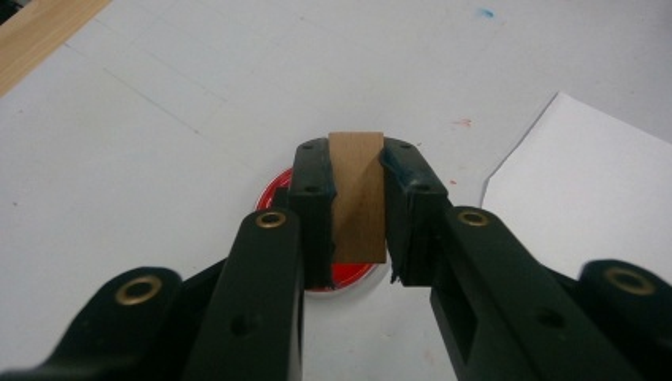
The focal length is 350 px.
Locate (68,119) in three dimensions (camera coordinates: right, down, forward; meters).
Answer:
(-0.196, -0.052, 0.250)

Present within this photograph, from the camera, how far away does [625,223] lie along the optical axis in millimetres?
194

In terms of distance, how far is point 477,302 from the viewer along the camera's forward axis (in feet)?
0.202

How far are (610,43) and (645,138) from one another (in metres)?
0.074

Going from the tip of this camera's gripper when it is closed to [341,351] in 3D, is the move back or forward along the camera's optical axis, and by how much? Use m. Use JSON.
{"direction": "forward", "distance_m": 0.076}

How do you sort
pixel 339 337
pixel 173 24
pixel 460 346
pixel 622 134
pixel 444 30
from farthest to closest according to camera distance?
pixel 173 24 > pixel 444 30 > pixel 622 134 > pixel 339 337 > pixel 460 346

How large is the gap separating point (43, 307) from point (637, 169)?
0.365m

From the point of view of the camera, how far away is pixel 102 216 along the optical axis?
0.221 metres

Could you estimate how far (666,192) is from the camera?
198 millimetres

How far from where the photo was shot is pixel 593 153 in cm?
21.0

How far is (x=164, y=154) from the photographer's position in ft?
0.767

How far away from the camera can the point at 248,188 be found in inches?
8.68

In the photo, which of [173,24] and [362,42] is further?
[173,24]

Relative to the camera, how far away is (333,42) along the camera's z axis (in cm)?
25.5

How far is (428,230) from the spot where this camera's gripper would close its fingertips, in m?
0.033

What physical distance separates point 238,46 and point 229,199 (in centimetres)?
12.2

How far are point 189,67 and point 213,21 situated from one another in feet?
0.151

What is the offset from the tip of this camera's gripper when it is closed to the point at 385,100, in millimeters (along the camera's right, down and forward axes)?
(29, -57, 126)

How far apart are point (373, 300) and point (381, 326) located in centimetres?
1.4

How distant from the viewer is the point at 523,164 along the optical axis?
0.211 metres

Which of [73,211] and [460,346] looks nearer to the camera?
[460,346]

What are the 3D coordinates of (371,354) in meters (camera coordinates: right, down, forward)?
(0.019, 0.087, 0.182)

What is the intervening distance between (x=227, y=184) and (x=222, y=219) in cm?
2.3

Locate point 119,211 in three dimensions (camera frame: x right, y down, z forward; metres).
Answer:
(-0.140, 0.014, 0.222)

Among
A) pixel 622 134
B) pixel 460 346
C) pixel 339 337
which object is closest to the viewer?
pixel 460 346

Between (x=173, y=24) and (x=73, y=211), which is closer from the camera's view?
(x=73, y=211)

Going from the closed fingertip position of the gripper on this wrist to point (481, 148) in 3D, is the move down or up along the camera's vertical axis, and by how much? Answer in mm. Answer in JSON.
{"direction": "up", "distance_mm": 22}
